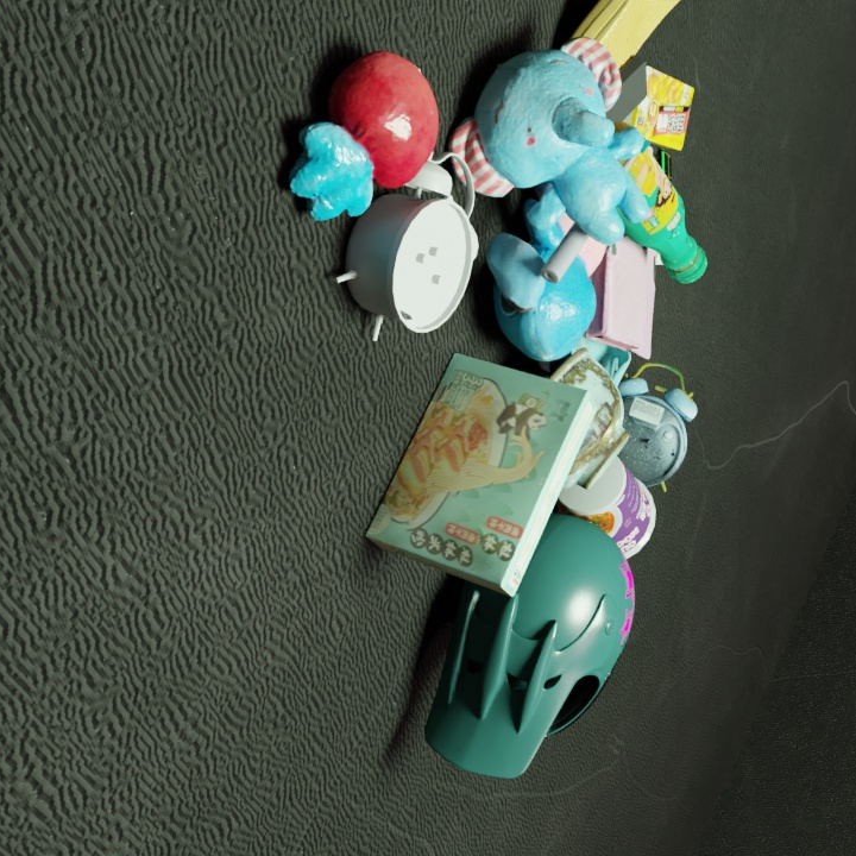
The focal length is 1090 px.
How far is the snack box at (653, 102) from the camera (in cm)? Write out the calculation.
Edge pixels: (623, 89), (689, 121)
Actual size ≈ 8.4 cm
Size in the image = √((689 - 623)² + (121 - 89)²) = 73 px
Depth = focal length × actual size / size in the image = 1090 × 8.4 / 73 = 125.4 cm
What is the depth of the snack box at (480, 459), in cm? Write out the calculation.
Edge pixels: (526, 372), (439, 567)
Actual size ≈ 19.3 cm
Size in the image = √((526 - 439)² + (567 - 372)²) = 214 px
Depth = focal length × actual size / size in the image = 1090 × 19.3 / 214 = 98.3 cm
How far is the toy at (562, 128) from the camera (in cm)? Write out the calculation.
Edge pixels: (591, 39), (592, 238)
Actual size ≈ 17.1 cm
Size in the image = √((592 - 591)² + (238 - 39)²) = 199 px
Depth = focal length × actual size / size in the image = 1090 × 17.1 / 199 = 93.7 cm
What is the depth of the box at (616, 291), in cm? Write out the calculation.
Edge pixels: (624, 238), (616, 348)
Actual size ≈ 12.3 cm
Size in the image = √((624 - 616)² + (348 - 238)²) = 110 px
Depth = focal length × actual size / size in the image = 1090 × 12.3 / 110 = 121.9 cm
